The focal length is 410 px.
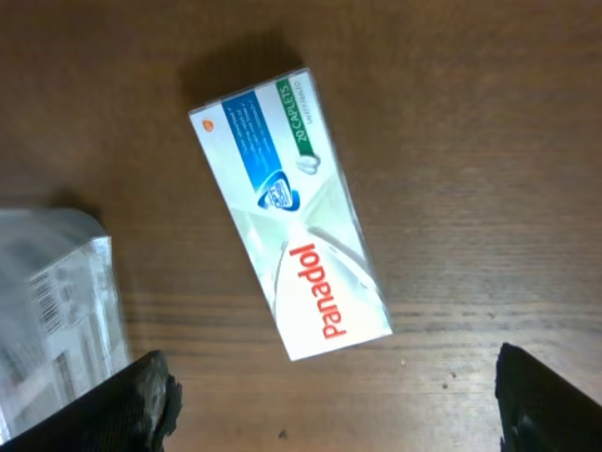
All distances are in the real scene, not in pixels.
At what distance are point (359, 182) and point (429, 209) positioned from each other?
37 millimetres

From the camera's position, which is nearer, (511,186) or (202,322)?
(511,186)

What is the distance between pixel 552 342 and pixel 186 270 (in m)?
0.20

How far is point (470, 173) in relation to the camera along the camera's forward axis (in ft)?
0.62

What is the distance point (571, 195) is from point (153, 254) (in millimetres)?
208

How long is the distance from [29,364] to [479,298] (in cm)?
19.6

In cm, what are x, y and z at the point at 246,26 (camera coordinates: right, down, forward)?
(-2.4, -8.7, 17.8)

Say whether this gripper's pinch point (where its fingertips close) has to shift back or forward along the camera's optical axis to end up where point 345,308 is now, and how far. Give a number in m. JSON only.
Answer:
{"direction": "forward", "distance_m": 0.089}

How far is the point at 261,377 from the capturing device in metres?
0.23

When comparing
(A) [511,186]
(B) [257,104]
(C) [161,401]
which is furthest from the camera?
(A) [511,186]

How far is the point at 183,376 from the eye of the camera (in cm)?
22.8

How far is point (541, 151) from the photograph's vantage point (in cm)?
18.5

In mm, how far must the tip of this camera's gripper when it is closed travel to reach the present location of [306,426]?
161

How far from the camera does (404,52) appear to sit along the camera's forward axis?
0.581 feet

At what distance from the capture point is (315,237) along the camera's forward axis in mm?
174

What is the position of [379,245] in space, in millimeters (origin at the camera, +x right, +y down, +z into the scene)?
(39, 10, 202)

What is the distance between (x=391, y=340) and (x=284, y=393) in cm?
6.8

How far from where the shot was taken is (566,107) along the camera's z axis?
179 mm

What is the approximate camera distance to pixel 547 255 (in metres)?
0.20

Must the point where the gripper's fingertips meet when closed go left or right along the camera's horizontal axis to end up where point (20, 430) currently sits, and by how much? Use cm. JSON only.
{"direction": "left", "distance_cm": 9.5}

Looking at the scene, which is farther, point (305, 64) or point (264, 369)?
point (264, 369)

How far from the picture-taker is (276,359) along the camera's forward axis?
0.22 m

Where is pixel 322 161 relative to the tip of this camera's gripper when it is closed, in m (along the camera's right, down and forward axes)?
(0.005, -0.061, 0.071)

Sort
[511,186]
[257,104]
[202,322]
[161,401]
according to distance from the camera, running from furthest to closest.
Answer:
[202,322] > [511,186] > [257,104] > [161,401]

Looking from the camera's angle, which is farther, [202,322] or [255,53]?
[202,322]

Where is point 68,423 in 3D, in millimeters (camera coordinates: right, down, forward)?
(-36, 30, 63)
